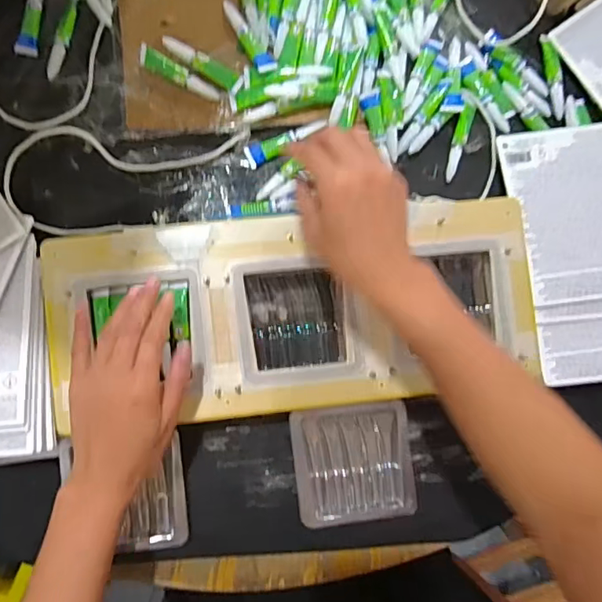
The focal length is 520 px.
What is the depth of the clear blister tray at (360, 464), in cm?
46.5
